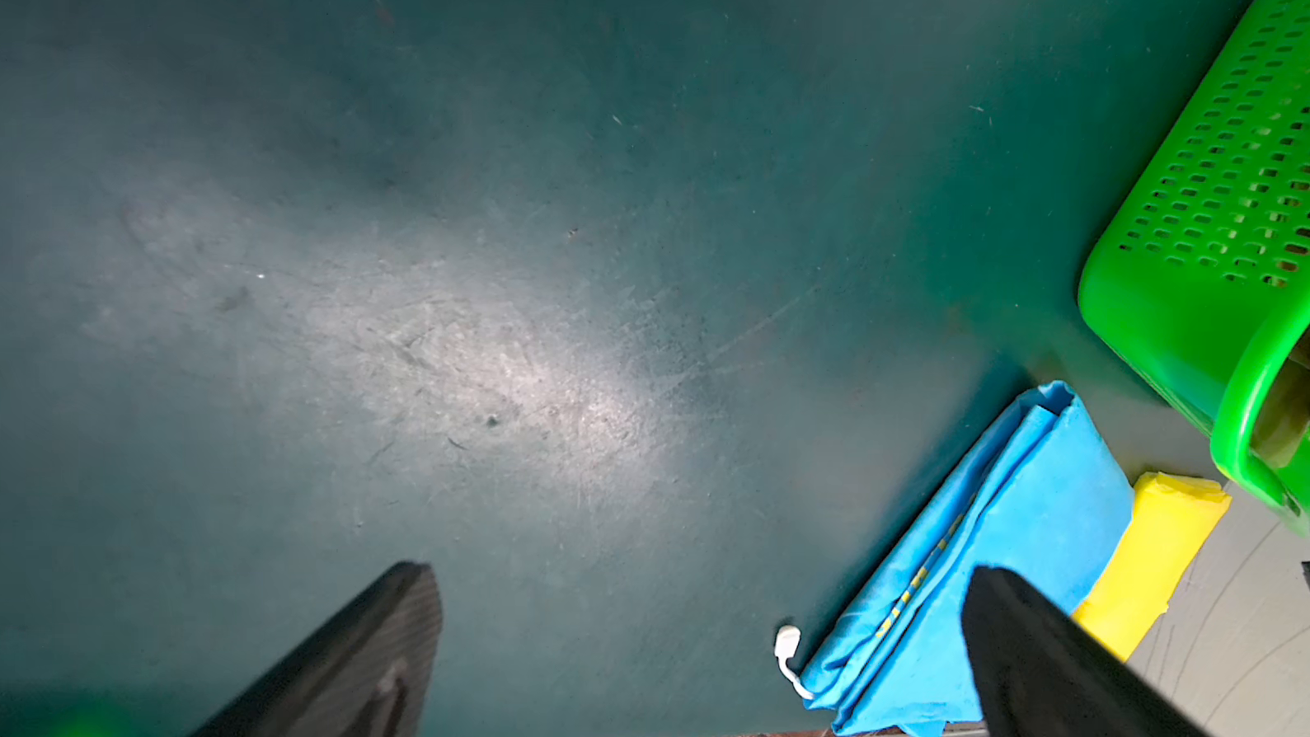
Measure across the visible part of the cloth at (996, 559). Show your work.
Real size ≈ 22.2 cm
Edges: (853, 734), (1099, 436)
Size in pixels = √((1099 - 853)² + (734 - 436)²) = 386 px
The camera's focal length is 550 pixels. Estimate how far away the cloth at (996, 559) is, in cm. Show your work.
Distance = focal length × real size / size in pixels = 550 × 22.2 / 386 = 31.6 cm
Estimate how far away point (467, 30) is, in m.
0.137
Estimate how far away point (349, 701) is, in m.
0.074
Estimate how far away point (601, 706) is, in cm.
25.8
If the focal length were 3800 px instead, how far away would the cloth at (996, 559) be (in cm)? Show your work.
Distance = focal length × real size / size in pixels = 3800 × 22.2 / 386 = 218.5 cm
